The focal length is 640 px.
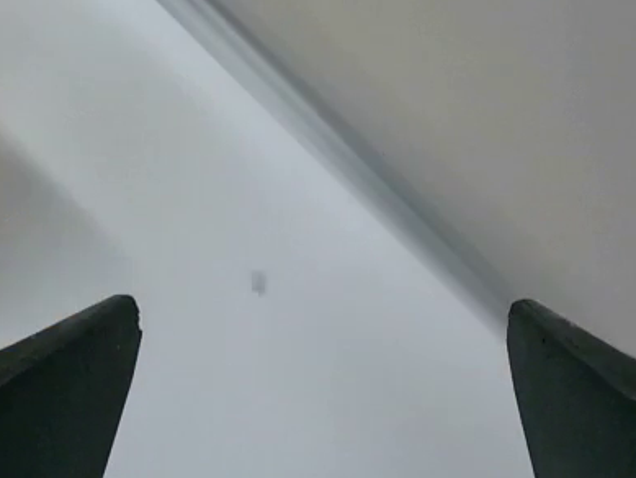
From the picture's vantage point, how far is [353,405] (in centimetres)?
54.5

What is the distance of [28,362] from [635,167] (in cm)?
51.2

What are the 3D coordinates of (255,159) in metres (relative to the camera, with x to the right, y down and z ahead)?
(-0.058, -0.074, 0.603)

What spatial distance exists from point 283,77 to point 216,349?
0.290 m

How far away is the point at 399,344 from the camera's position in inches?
23.00

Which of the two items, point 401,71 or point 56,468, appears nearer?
point 56,468

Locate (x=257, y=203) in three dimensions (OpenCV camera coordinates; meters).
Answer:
(-0.055, -0.032, 0.586)

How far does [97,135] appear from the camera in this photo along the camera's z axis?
1.816 ft

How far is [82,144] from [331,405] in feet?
0.989

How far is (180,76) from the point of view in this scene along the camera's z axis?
608mm

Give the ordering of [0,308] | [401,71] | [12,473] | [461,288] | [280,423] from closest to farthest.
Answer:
[12,473]
[0,308]
[280,423]
[401,71]
[461,288]

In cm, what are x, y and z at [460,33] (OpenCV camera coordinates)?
(11.9, -17.2, 52.9)

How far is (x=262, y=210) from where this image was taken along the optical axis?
1.918 ft

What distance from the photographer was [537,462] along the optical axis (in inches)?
4.93

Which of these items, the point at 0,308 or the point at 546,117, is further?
the point at 546,117

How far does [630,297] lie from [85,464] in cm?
58.4

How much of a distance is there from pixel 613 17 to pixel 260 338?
14.34 inches

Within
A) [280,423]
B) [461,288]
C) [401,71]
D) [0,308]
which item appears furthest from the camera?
[461,288]

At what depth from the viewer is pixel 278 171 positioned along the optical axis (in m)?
0.608

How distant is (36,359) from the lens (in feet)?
0.345

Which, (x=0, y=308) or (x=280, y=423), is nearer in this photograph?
(x=0, y=308)

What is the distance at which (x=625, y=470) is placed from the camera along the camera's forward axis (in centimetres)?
8.5

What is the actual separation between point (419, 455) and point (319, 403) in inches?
3.95
